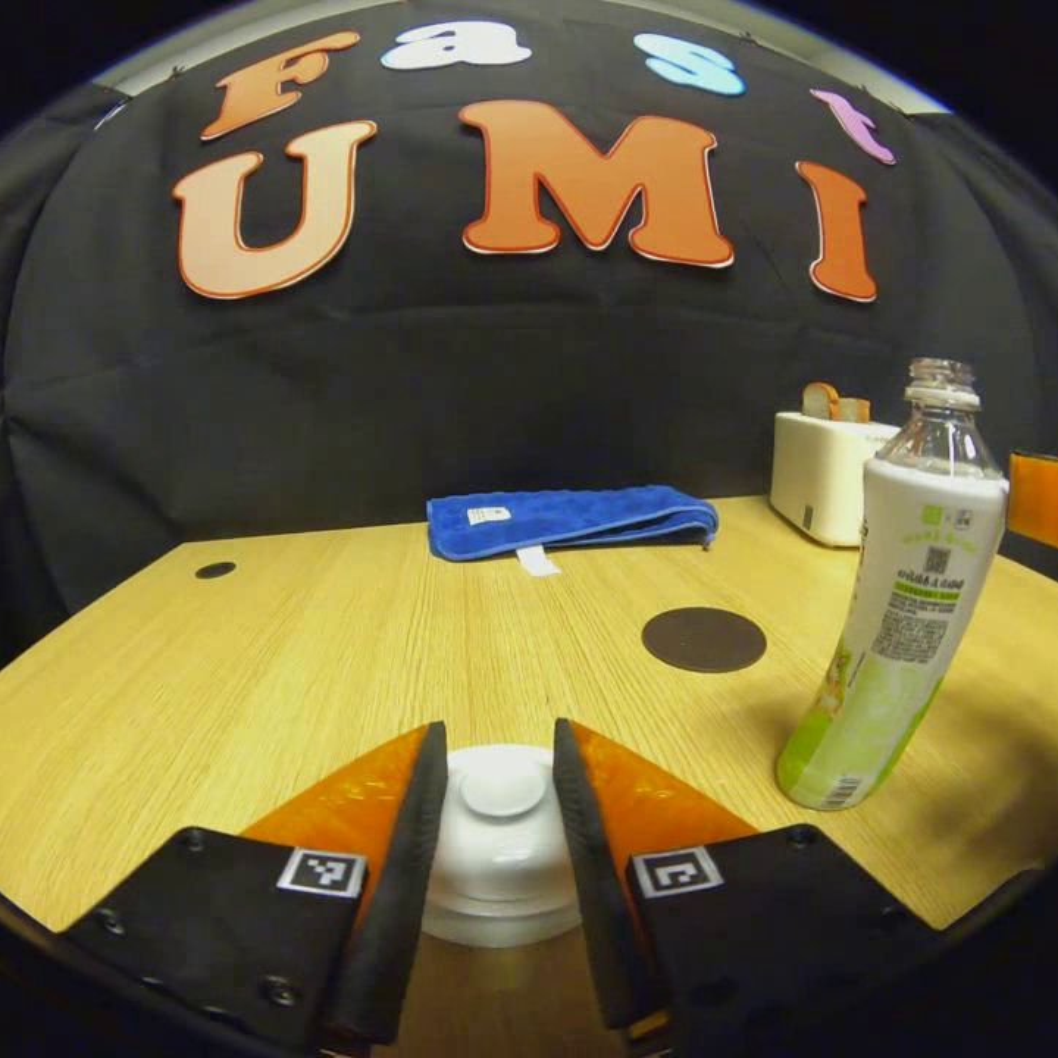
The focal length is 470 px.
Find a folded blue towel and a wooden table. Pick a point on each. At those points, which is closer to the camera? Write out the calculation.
Folded blue towel: at (572, 519), depth ≈ 56.1 cm
Wooden table: at (259, 692), depth ≈ 29.5 cm
Depths: 29.5 < 56.1
Closer to the camera: wooden table
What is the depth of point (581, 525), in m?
0.55
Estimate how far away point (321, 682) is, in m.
0.31
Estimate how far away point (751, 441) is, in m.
0.59
